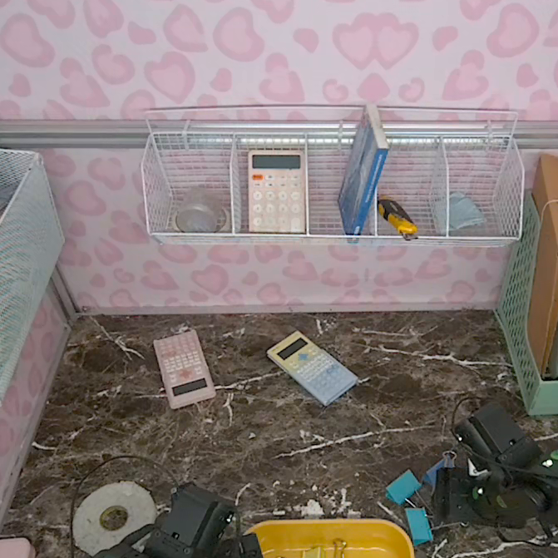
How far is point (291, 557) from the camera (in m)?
0.91
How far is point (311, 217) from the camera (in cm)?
99.7
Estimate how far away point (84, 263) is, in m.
1.19
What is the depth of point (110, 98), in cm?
94.9
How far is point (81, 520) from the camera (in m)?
0.94
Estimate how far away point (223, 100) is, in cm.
95.4
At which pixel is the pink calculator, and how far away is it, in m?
(182, 365), 1.131 m
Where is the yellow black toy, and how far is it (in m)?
(399, 219), 0.950 m
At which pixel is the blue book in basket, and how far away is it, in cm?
(362, 180), 90.5 cm
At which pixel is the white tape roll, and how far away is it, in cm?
(106, 514), 95.4 cm
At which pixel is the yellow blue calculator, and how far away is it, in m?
(297, 353), 1.147 m
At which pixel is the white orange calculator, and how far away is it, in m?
(276, 179), 0.955 m
